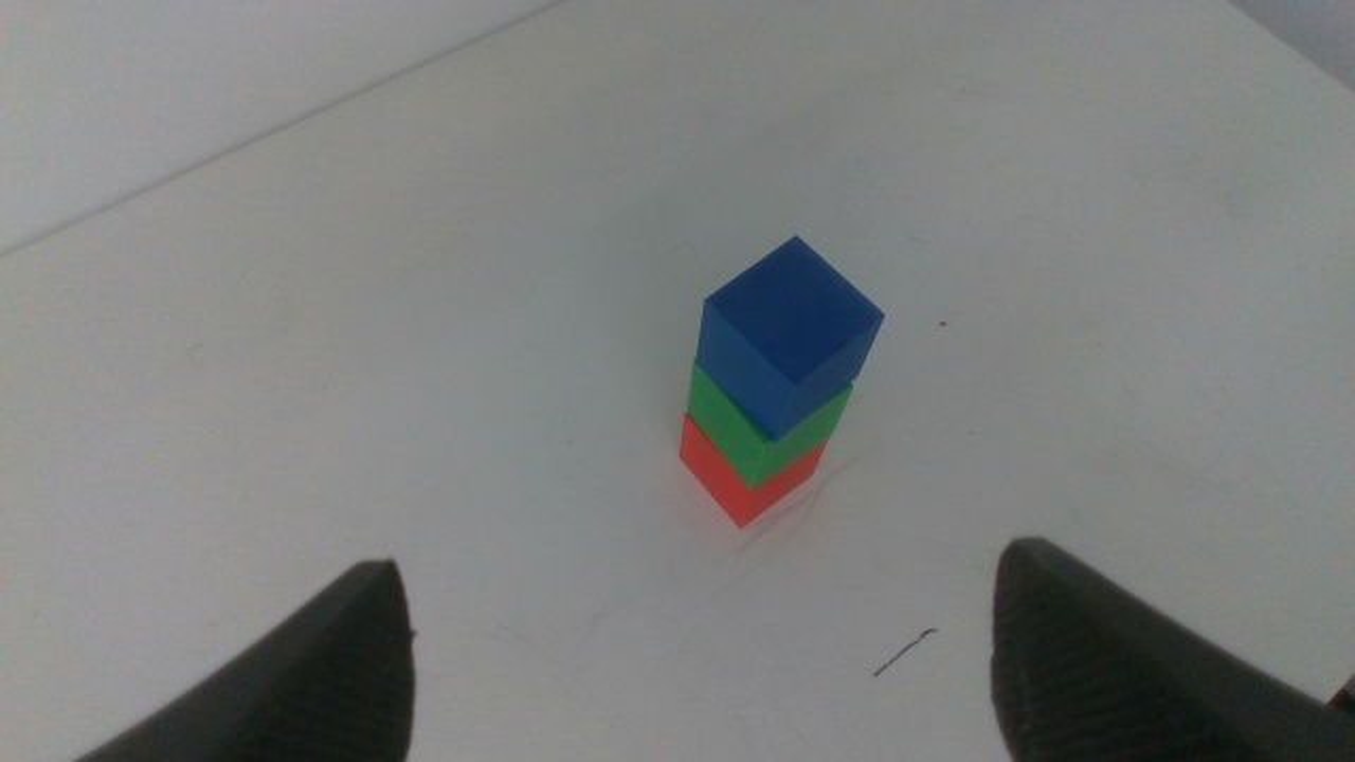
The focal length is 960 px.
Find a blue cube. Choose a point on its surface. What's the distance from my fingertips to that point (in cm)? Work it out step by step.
Where the fingertips would meet: pixel (708, 631), depth ≈ 11.9 cm
Blue cube: pixel (792, 320), depth ≈ 34.9 cm
Forward = object depth − fingertip depth = 34.9 − 11.9 = 23.0 cm
Right of the fingertips ≈ 3.8 cm
Down from the fingertips ≈ -5.3 cm
Straight-line distance = √(forward² + right² + down²) = √(23.0² + 3.8² + (-5.3)²) = 23.9 cm
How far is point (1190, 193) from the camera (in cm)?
60.6
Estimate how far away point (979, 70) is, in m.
0.663
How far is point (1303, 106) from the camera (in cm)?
64.8
